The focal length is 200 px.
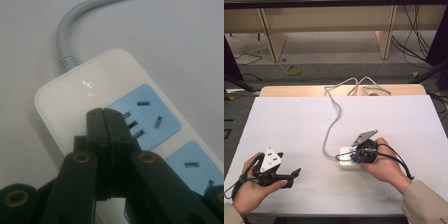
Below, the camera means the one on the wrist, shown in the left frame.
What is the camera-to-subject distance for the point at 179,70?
0.561 feet

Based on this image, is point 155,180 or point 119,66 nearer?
point 155,180

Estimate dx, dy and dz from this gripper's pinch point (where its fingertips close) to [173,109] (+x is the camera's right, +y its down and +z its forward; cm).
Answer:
(4.2, -0.8, 1.2)

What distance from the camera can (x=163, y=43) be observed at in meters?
0.18

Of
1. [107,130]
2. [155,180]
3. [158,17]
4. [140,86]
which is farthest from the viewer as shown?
[158,17]

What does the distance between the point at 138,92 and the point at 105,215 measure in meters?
0.07

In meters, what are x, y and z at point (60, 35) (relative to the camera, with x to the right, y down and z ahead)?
(-0.044, -0.065, 0.166)

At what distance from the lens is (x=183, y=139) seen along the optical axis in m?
0.12

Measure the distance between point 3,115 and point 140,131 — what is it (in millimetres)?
97

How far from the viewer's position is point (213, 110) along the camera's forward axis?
16.3cm

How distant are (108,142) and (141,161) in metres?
0.01

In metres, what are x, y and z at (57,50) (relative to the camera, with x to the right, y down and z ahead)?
(-0.045, -0.051, 0.162)

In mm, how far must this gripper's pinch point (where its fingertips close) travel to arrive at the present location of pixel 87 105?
14

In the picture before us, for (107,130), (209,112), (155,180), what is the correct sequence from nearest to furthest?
(155,180) < (107,130) < (209,112)

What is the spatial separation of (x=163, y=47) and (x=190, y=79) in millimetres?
35

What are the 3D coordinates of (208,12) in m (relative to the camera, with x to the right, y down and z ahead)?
(0.086, -0.090, 0.196)

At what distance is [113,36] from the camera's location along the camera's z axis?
0.17 m

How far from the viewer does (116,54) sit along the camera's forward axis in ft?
0.44

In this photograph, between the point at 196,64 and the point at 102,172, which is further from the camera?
the point at 196,64

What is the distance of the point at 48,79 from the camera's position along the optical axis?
0.500 feet

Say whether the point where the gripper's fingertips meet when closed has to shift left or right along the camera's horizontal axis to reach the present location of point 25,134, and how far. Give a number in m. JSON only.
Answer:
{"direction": "left", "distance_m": 0.054}

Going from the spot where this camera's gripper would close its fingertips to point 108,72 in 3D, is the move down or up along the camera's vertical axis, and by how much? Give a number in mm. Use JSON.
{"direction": "up", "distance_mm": 31}

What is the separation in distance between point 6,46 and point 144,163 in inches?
5.86

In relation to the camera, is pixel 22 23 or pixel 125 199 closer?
pixel 125 199

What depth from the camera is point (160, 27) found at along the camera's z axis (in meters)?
0.18

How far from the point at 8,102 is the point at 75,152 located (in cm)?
9.7

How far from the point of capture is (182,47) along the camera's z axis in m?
0.18
